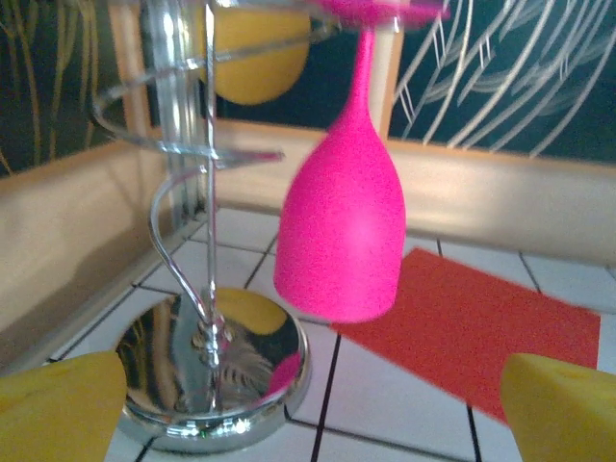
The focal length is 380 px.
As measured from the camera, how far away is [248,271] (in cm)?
40.5

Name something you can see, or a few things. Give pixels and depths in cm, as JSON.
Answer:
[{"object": "magenta goblet", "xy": [345, 236], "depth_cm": 20.6}]

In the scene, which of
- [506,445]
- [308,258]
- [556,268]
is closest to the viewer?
[308,258]

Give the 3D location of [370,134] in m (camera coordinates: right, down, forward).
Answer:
(0.035, -0.055, 0.211)

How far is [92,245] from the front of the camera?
0.414 m

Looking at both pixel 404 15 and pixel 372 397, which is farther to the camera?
pixel 372 397

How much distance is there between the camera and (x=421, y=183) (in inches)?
19.59

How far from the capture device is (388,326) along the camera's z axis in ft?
1.117

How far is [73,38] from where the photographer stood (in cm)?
35.1

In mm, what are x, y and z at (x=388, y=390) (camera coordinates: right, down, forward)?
(60, 115, 278)

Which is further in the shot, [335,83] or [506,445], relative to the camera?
[335,83]

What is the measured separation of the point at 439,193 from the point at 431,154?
53 mm

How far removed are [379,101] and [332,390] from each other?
348mm

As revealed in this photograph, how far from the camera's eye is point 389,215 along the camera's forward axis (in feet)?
0.707

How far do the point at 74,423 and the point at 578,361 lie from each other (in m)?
0.372

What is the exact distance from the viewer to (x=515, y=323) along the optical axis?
13.98 inches

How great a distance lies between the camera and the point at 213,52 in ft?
0.678

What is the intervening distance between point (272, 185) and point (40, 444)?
49.0 centimetres
